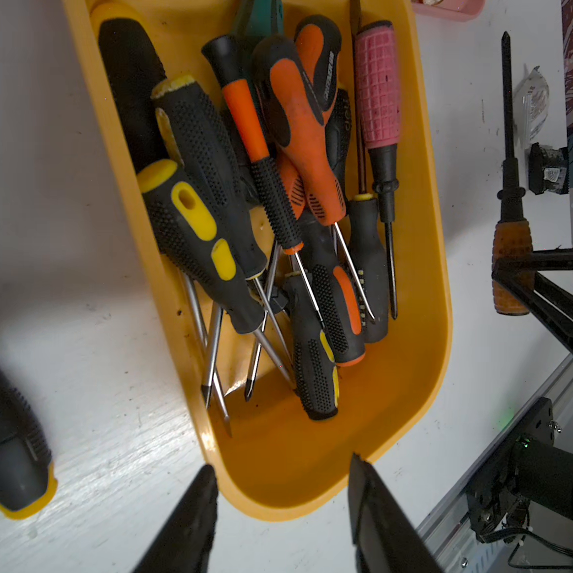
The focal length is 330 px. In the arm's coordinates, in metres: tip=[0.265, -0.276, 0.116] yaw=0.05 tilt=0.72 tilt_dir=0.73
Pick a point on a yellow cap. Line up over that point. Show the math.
Yellow cap: pixel (33, 507)
Going straight down, the gripper lands at: (177, 382)
Error right in the image ≈ -0.062 m
Error up in the image ≈ -0.031 m
Image right, in the arm's axes = (cos(yaw), sin(yaw)) = (cos(0.05), sin(0.05)) = (0.999, 0.050)
Image up, in the arm's axes = (-sin(yaw), cos(yaw)) = (-0.050, 0.999)
Move = error right · image right + error up · image up = -0.062 · (0.999, 0.050) + (-0.031) · (-0.050, 0.999) = (-0.060, -0.034) m
New position = tip + move = (0.265, -0.276) + (-0.060, -0.034) = (0.205, -0.310) m
Length of the move = √((-0.060)² + (-0.034)²) = 0.069 m
Lined up before the move (within 0.02 m)? 0.069 ≥ 0.02, so no
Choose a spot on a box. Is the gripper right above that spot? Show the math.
Box: pixel (300, 486)
Going straight down, the gripper lands at: (177, 382)
Error right in the image ≈ 0.040 m
Error up in the image ≈ -0.039 m
Image right, in the arm's axes = (cos(yaw), sin(yaw)) = (cos(0.05), sin(0.05)) = (0.999, 0.050)
Image up, in the arm's axes = (-sin(yaw), cos(yaw)) = (-0.050, 0.999)
Move = error right · image right + error up · image up = 0.040 · (0.999, 0.050) + (-0.039) · (-0.050, 0.999) = (0.042, -0.037) m
New position = tip + move = (0.265, -0.276) + (0.042, -0.037) = (0.307, -0.313) m
Length of the move = √(0.042² + (-0.037)²) = 0.056 m
Lined up (within 0.02 m)? 0.056 ≥ 0.02, so no
